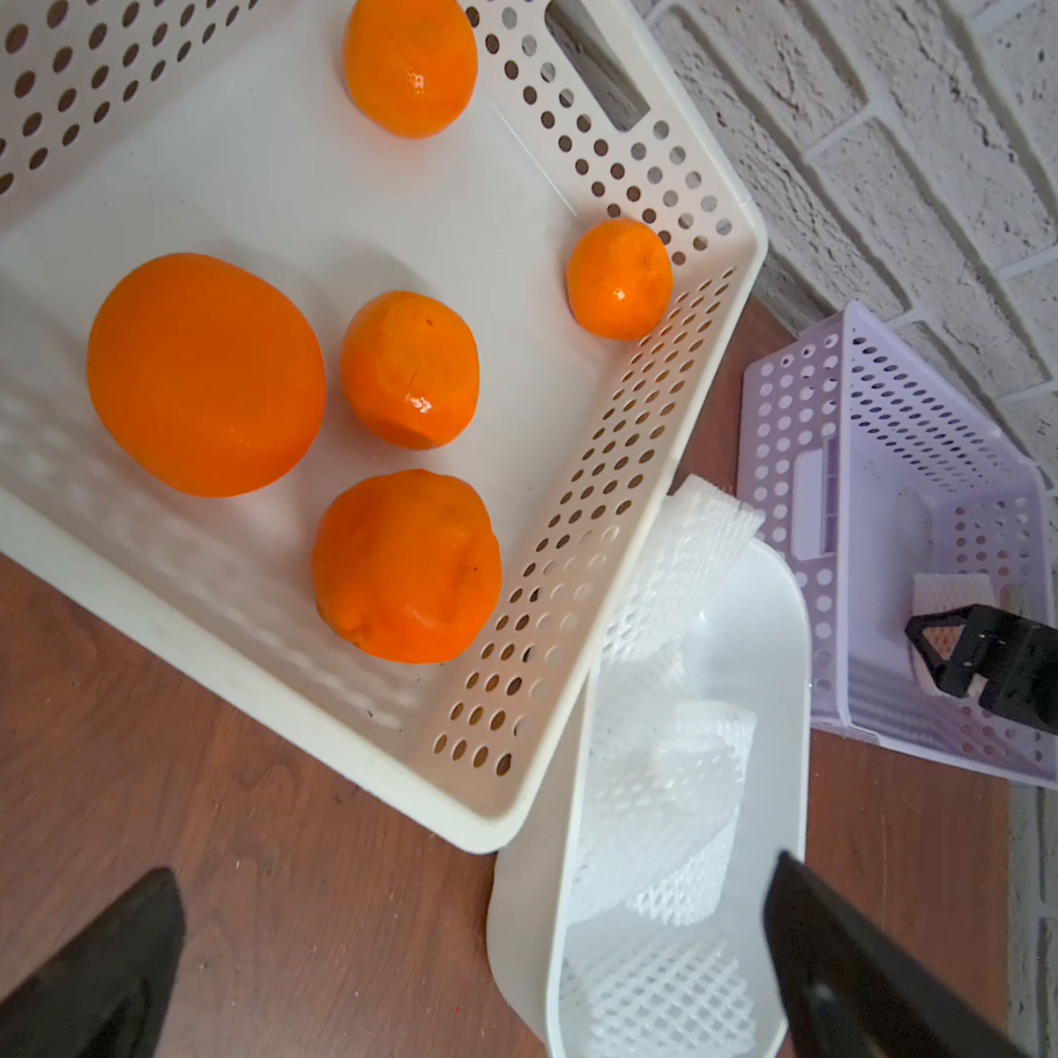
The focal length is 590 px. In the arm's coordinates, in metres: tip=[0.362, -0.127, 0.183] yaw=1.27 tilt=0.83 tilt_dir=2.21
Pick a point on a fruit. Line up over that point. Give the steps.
Fruit: pixel (413, 60)
Spot straight below the gripper: (247, 749)
Gap right in the image ≈ 0.042 m
Gap up in the image ≈ 0.279 m
Image right, in the arm's axes = (cos(yaw), sin(yaw)) = (cos(1.27), sin(1.27)) = (0.296, 0.955)
Image up, in the arm's axes = (-sin(yaw), cos(yaw)) = (-0.955, 0.296)
Move = gap right * image right + gap up * image up = 0.042 * (0.296, 0.955) + 0.279 * (-0.955, 0.296) = (-0.254, 0.123) m
Goal = tip + move = (0.362, -0.127) + (-0.254, 0.123) = (0.108, -0.004) m
Length of the move = sqrt((-0.254)^2 + 0.123^2) = 0.282 m
Lined up before moving (within 0.02 m)? 0.282 >= 0.02, so no
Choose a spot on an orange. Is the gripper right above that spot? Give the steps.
Orange: pixel (206, 372)
Spot straight below the gripper: (247, 749)
Gap right in the image ≈ -0.032 m
Gap up in the image ≈ 0.118 m
Image right, in the arm's axes = (cos(yaw), sin(yaw)) = (cos(1.27), sin(1.27)) = (0.296, 0.955)
Image up, in the arm's axes = (-sin(yaw), cos(yaw)) = (-0.955, 0.296)
Move = gap right * image right + gap up * image up = -0.032 * (0.296, 0.955) + 0.118 * (-0.955, 0.296) = (-0.122, 0.004) m
Goal = tip + move = (0.362, -0.127) + (-0.122, 0.004) = (0.240, -0.123) m
Length of the move = sqrt((-0.122)^2 + 0.004^2) = 0.122 m
Lined up (within 0.02 m)? 0.122 >= 0.02, so no
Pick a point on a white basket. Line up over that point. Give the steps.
White basket: pixel (100, 134)
Spot straight below the gripper: (247, 749)
Gap right in the image ≈ -0.069 m
Gap up in the image ≈ 0.215 m
Image right, in the arm's axes = (cos(yaw), sin(yaw)) = (cos(1.27), sin(1.27)) = (0.296, 0.955)
Image up, in the arm's axes = (-sin(yaw), cos(yaw)) = (-0.955, 0.296)
Move = gap right * image right + gap up * image up = -0.069 * (0.296, 0.955) + 0.215 * (-0.955, 0.296) = (-0.226, -0.002) m
Goal = tip + move = (0.362, -0.127) + (-0.226, -0.002) = (0.136, -0.129) m
Length of the move = sqrt((-0.226)^2 + (-0.002)^2) = 0.226 m
Lined up before moving (within 0.02 m)? 0.226 >= 0.02, so no
